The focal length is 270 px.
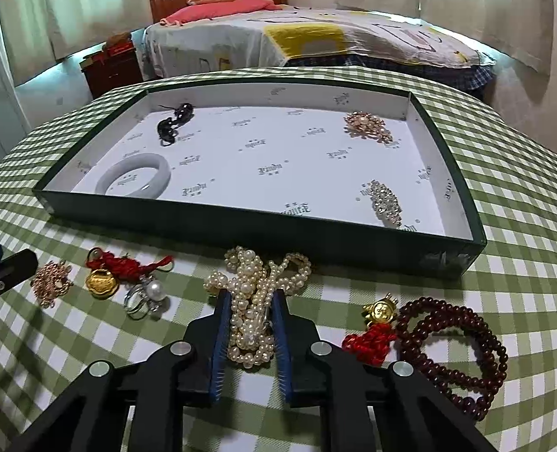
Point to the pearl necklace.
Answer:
(252,295)

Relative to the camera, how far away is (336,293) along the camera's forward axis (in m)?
0.132

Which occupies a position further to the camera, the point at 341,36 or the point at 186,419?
the point at 341,36

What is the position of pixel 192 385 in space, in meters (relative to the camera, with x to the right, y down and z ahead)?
(-0.023, 0.045, 0.062)

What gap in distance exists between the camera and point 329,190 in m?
0.182

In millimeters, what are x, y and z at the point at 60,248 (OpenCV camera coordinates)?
(-168, 16, 156)

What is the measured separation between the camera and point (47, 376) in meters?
0.091

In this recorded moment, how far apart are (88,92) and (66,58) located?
0.434 m

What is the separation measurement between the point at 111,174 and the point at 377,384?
243 millimetres

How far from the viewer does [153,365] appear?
0.063m

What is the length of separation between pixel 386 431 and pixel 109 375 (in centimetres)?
8.0

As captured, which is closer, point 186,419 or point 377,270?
point 186,419

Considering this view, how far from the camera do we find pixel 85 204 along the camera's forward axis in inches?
5.80

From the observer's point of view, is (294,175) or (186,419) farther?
(294,175)

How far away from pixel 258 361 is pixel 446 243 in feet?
0.336

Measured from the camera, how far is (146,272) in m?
0.138

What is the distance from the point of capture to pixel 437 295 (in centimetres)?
12.6

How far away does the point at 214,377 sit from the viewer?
66mm
